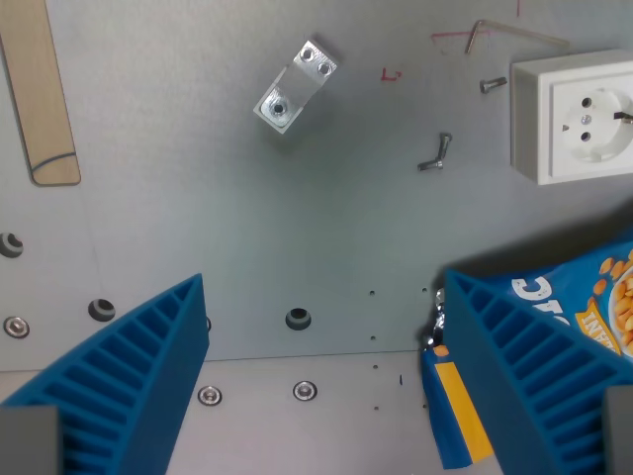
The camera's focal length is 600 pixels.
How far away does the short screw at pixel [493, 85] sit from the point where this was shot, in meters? 0.326 m
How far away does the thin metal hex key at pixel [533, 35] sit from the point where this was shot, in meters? 0.316 m
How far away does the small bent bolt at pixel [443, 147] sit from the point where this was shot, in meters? 0.340 m
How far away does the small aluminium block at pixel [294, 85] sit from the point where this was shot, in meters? 0.310 m
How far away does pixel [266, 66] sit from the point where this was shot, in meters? 0.319 m
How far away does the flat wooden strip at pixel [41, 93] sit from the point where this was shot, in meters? 0.323 m
